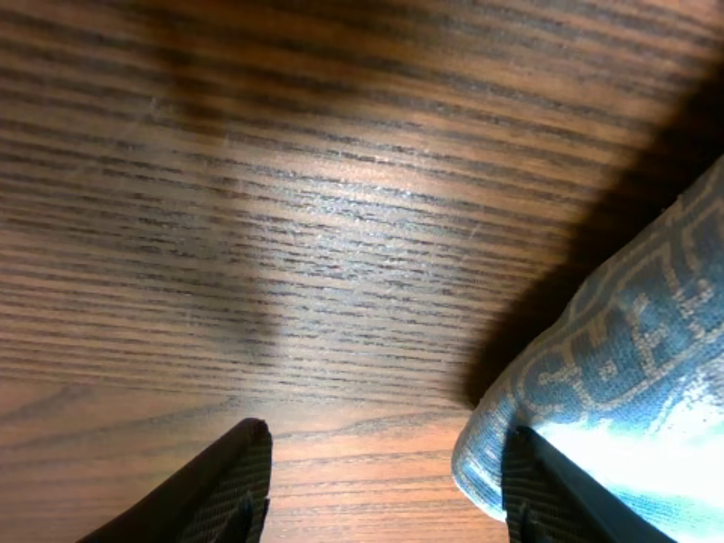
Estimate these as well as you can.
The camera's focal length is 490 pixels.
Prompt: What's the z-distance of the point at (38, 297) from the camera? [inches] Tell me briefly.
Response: Measured from the camera, the point at (38, 297) is 3.5 in away.

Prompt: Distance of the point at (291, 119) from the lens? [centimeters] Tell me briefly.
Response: From the lens, the point at (291, 119) is about 6.7 cm away.

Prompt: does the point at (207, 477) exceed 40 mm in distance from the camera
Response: yes

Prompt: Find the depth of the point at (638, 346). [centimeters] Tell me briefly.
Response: The point at (638, 346) is at a depth of 7.7 cm.

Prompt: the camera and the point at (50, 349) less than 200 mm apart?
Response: yes

